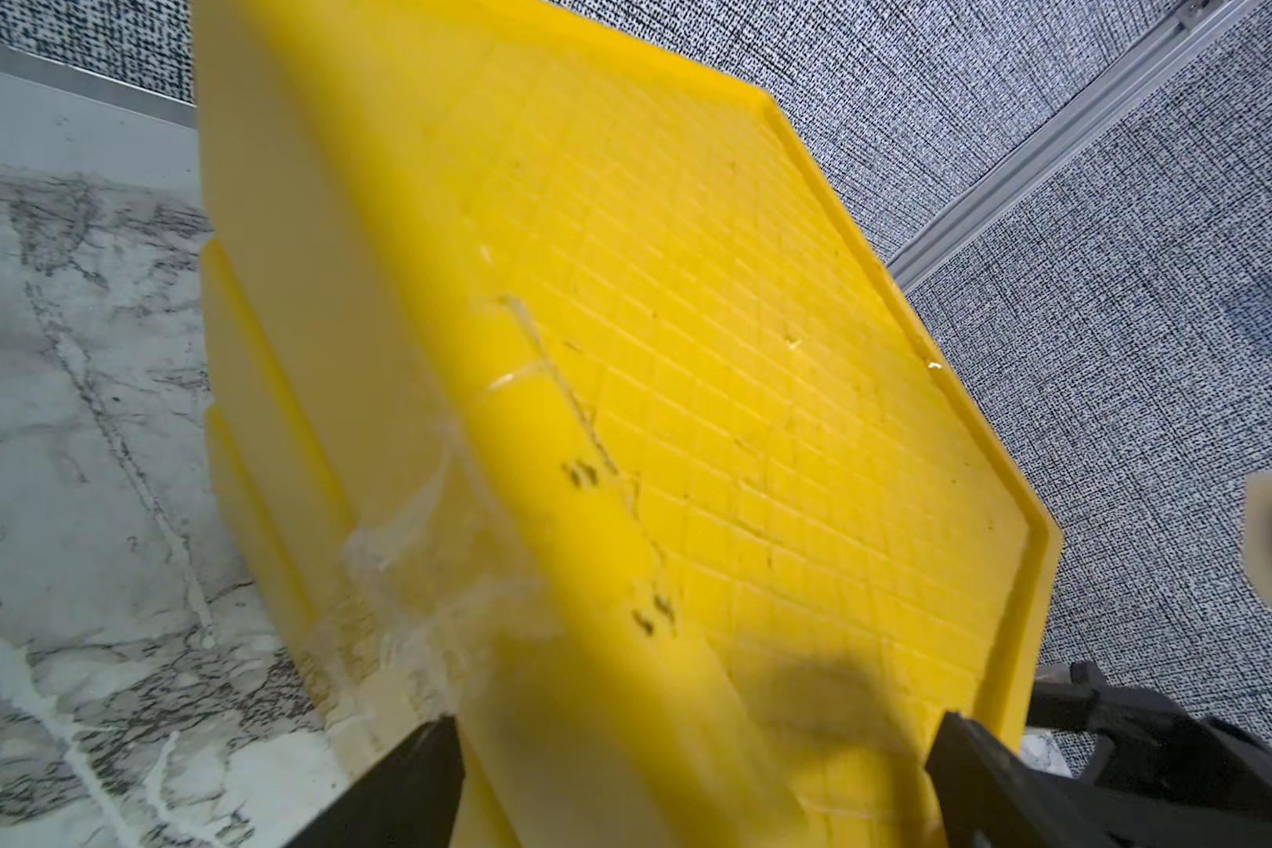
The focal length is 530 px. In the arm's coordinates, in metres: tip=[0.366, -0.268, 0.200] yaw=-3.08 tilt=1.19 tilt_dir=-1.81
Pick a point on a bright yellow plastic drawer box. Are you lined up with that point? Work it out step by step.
Bright yellow plastic drawer box: pixel (761, 551)
Where the gripper would land if lowered vertically: (688, 745)
Offset right in the picture ≈ 0.002 m
Offset up in the picture ≈ 0.027 m
Picture right, in the arm's axes = (cos(yaw), sin(yaw)) = (cos(-3.08), sin(-3.08)) = (-0.998, -0.062)
Picture up, in the arm's axes = (-sin(yaw), cos(yaw)) = (0.062, -0.998)
Move = offset right × picture right + offset up × picture up = 0.002 × (-0.998, -0.062) + 0.027 × (0.062, -0.998) = (0.000, -0.027) m
New position = tip + move = (0.366, -0.268) + (0.000, -0.027) = (0.366, -0.295) m
Distance to move = √(0.000² + (-0.027)²) = 0.027 m
Lined up (within 0.02 m)? 0.027 ≥ 0.02, so no
